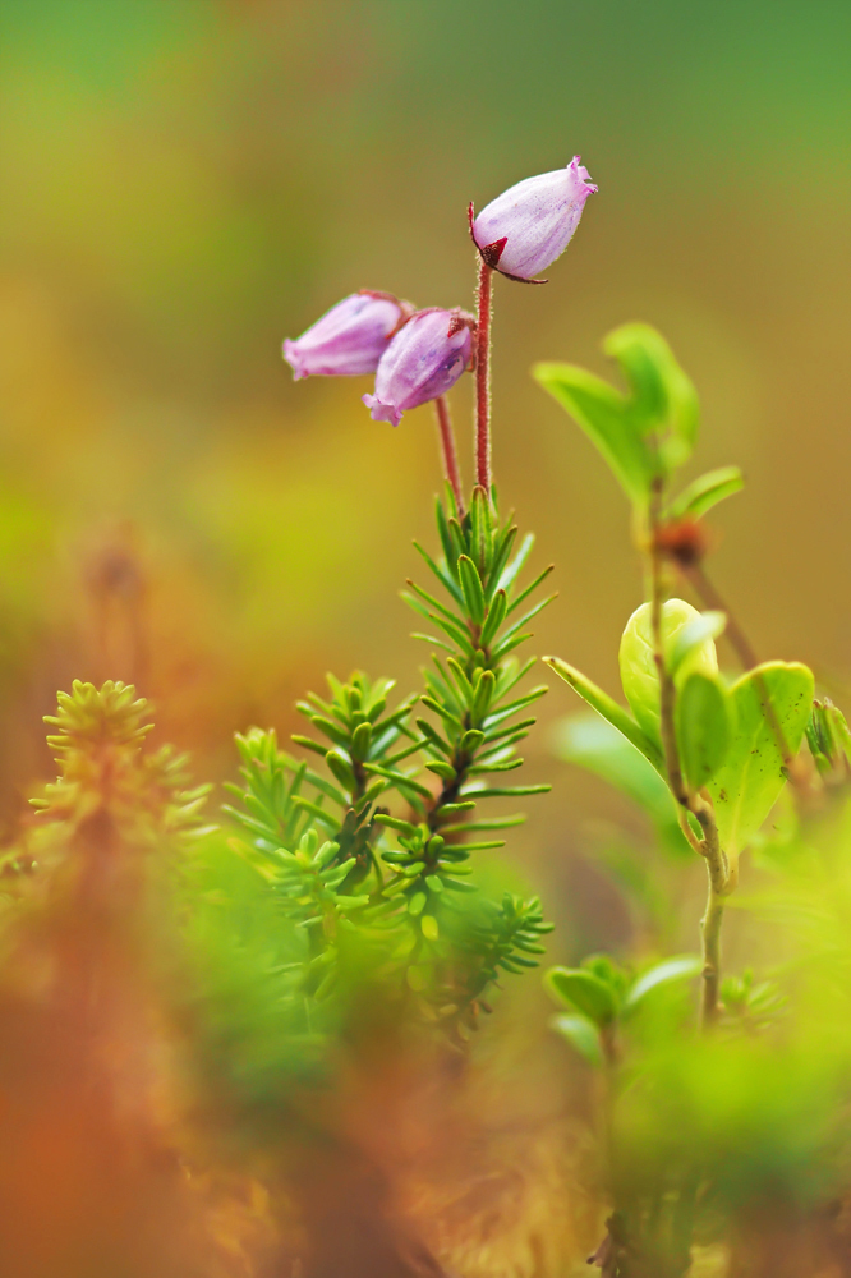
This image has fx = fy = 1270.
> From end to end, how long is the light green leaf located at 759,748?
12 millimeters
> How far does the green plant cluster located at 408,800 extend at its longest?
38 millimeters
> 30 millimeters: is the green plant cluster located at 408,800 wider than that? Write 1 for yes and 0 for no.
0
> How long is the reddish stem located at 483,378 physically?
17 millimeters
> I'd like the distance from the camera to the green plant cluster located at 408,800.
90 millimeters
